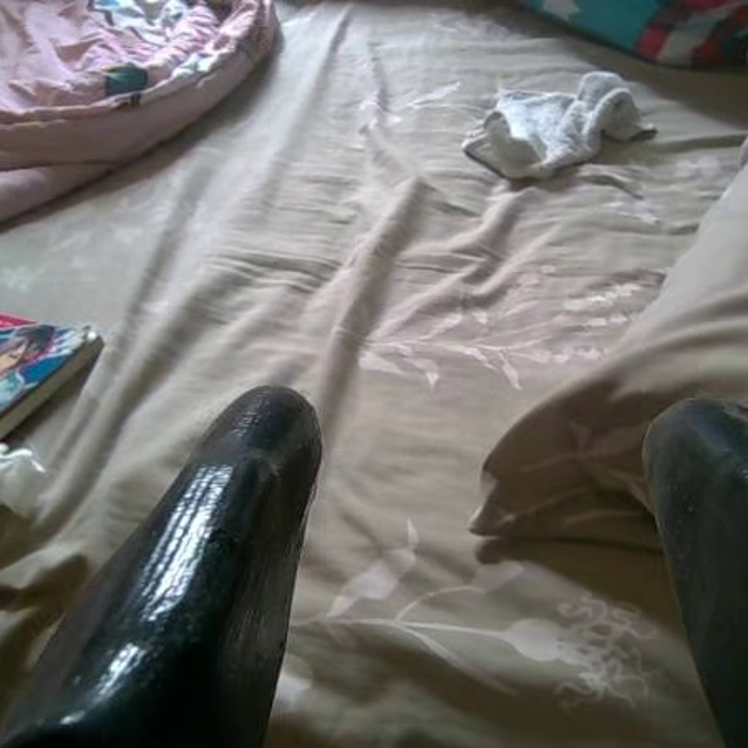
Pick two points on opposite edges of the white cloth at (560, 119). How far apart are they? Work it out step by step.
Real span ≈ 16.7 cm
Endpoints: (474, 157), (628, 90)
Span in the image = √((628 - 474)² + (157 - 90)²) = 168 px
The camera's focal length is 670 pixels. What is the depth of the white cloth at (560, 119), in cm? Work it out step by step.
Distance = focal length × real span / span in the image = 670 × 16.7 / 168 = 66.6 cm
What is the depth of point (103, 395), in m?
0.473
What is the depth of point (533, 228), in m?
0.589
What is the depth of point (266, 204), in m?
0.633
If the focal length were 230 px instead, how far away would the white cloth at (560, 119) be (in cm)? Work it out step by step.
Distance = focal length × real span / span in the image = 230 × 16.7 / 168 = 22.9 cm
